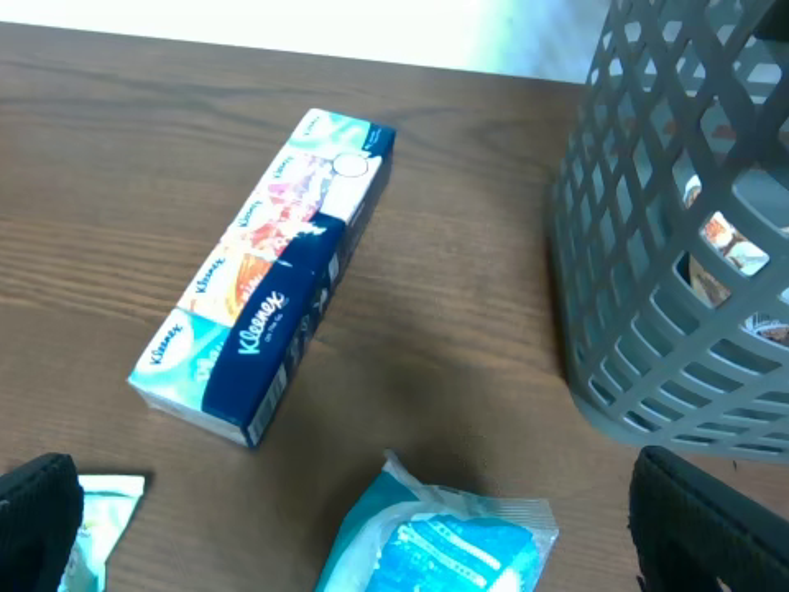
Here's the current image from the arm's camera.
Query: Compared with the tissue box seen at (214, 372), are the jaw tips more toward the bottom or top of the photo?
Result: Bottom
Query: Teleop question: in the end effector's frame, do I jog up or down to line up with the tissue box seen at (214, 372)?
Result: Down
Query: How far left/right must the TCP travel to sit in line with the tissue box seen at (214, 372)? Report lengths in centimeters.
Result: Left by 6.6 cm
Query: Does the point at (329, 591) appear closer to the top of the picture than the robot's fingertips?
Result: No
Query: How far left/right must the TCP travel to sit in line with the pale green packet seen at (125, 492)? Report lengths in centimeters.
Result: Left by 11.5 cm
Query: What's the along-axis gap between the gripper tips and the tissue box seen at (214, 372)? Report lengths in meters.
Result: 0.180 m
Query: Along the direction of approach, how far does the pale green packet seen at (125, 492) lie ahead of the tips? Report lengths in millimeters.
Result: 148 mm
